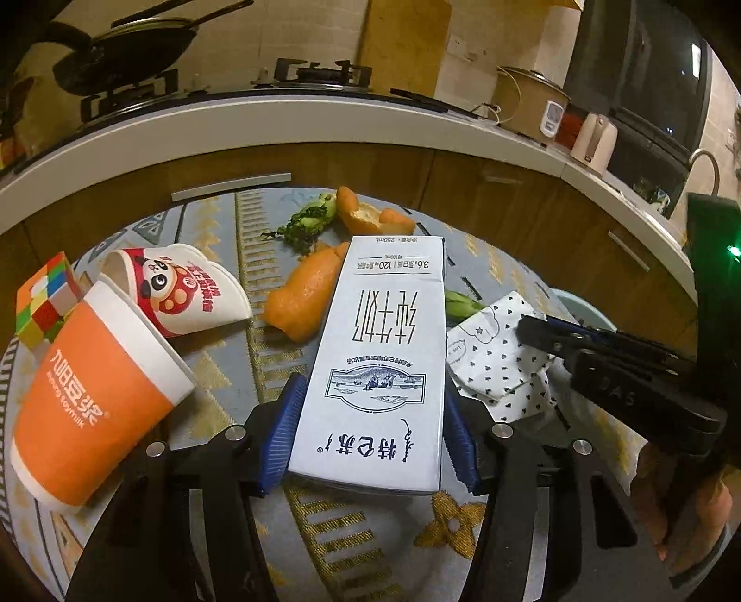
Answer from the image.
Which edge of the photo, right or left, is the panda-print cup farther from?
Right

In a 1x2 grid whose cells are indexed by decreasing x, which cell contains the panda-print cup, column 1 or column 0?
Column 1

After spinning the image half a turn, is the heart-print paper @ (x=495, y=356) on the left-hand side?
Yes

